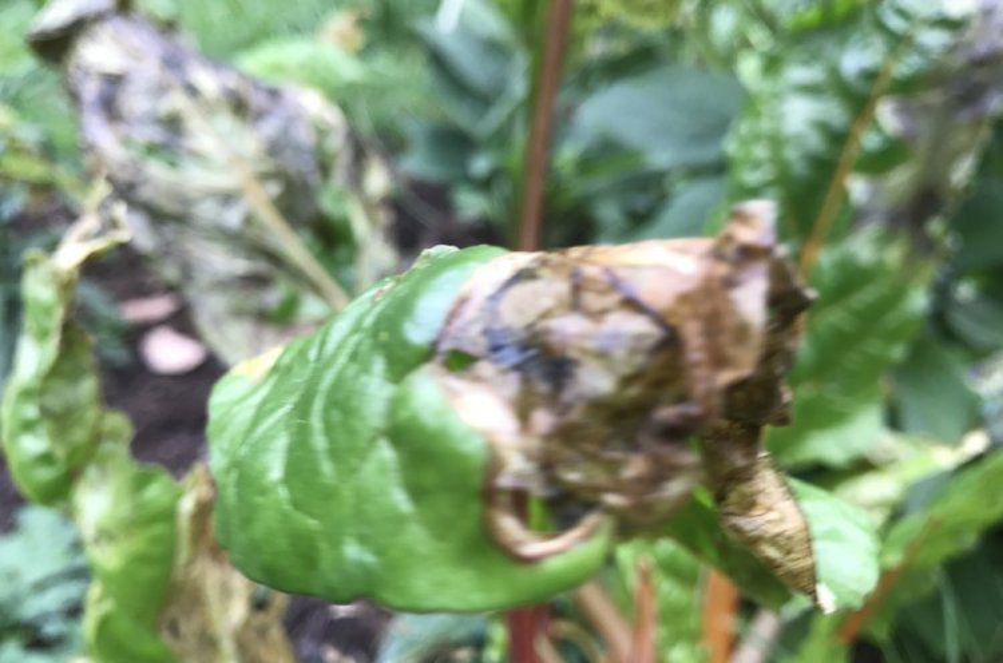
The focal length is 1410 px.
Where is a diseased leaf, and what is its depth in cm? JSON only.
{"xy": [515, 421], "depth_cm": 35.4}
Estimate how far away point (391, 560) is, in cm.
36.4
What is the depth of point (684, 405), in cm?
35.0
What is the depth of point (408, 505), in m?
0.367
